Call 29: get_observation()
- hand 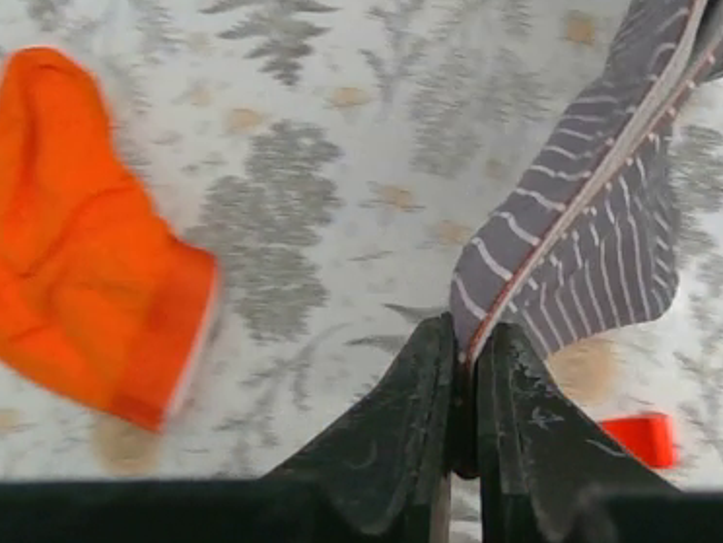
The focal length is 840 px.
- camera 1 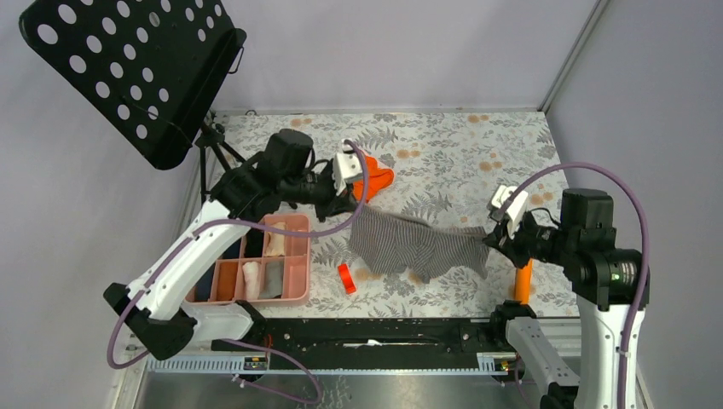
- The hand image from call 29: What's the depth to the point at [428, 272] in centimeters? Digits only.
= 44.3
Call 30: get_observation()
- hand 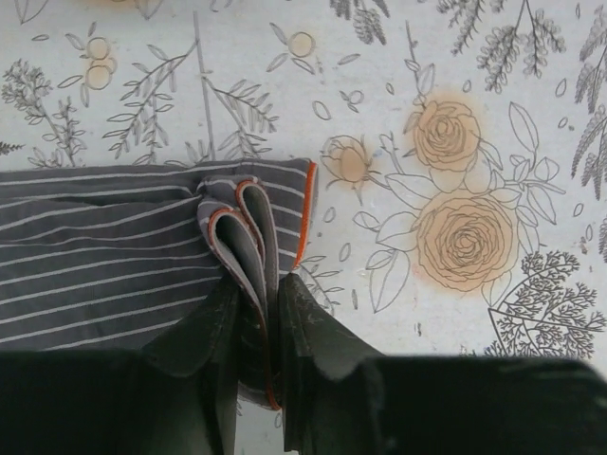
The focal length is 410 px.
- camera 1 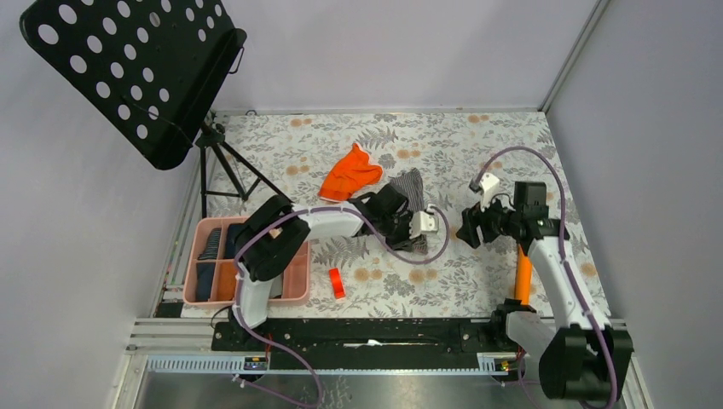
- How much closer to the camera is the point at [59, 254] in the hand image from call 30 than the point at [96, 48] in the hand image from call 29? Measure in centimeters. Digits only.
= 34.4
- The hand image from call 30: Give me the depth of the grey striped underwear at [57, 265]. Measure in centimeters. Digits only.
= 14.5
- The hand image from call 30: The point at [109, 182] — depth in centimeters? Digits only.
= 14.7
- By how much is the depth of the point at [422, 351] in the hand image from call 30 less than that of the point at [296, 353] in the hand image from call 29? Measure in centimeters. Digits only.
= 28.7
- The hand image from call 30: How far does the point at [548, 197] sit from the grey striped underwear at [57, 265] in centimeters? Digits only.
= 19.1
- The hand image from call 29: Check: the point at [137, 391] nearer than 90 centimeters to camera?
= Yes.
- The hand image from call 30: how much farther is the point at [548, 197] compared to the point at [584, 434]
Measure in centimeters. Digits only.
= 13.5
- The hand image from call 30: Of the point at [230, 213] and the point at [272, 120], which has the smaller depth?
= point at [230, 213]
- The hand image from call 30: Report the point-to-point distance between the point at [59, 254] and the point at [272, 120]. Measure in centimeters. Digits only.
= 9.5
